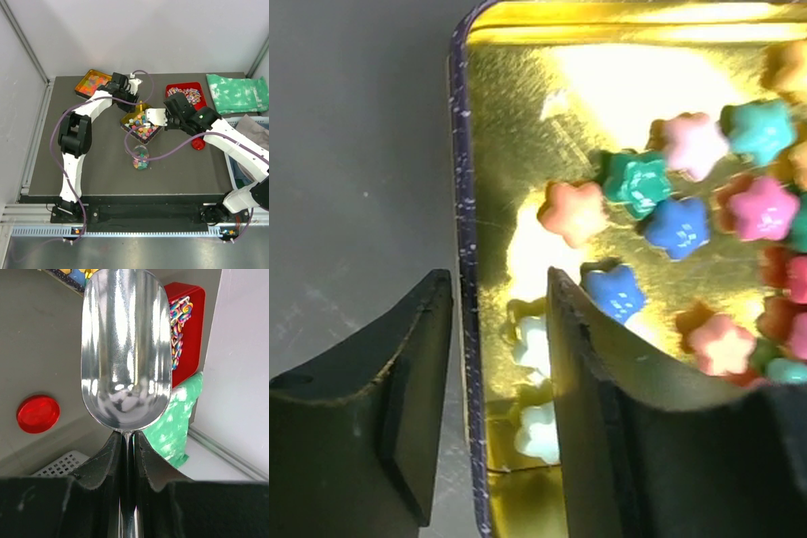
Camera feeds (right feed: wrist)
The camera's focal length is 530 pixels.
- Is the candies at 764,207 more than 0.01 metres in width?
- Yes.
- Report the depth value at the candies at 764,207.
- About 187 millimetres.
